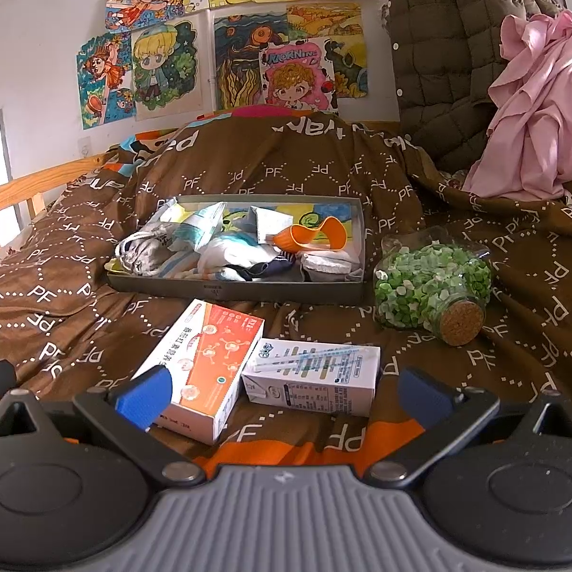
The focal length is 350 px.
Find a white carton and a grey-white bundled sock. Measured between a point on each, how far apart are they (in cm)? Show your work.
White carton: at (314, 376), depth ≈ 27.5 cm
Grey-white bundled sock: at (140, 253), depth ≈ 45.7 cm
Difference across the image ≈ 25.1 cm
Depth difference = 45.7 − 27.5 = 18.2 cm
Total distance = √(difference across the image² + depth difference²) = √(25.1² + 18.2²) = 31.0 cm
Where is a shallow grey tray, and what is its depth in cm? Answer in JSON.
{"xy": [233, 293], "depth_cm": 42.6}
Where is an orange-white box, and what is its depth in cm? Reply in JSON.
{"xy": [204, 361], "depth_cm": 27.9}
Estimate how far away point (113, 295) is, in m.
0.438
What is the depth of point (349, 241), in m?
0.487
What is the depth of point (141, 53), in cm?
100.3
